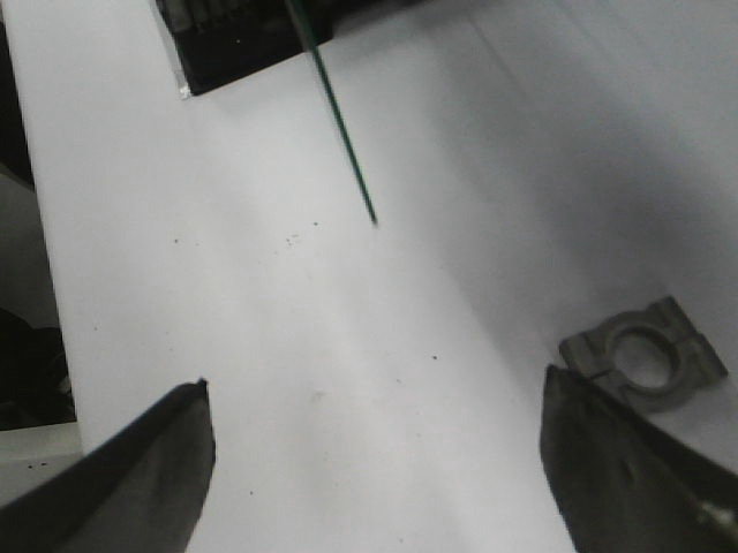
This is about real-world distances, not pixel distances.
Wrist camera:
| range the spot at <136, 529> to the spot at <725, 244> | 27.3 cm |
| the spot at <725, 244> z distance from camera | 26.3 cm |
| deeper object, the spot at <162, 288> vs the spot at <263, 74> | the spot at <263, 74> |
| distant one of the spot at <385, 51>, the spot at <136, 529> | the spot at <385, 51> |
